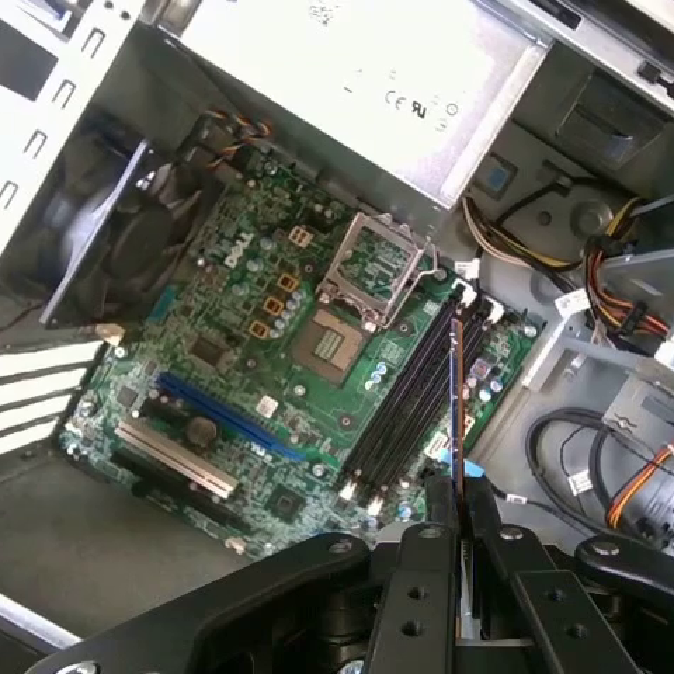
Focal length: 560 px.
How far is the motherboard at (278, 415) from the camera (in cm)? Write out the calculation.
True size ≈ 25.0 cm
Endpoints: (198, 529), (408, 231)
Size in pixels = √((408 - 198)² + (529 - 231)²) = 365 px
Depth = focal length × true size / size in pixels = 560 × 25.0 / 365 = 38.4 cm
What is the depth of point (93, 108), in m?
0.214
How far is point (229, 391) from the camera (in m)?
0.378
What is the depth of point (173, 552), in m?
0.355
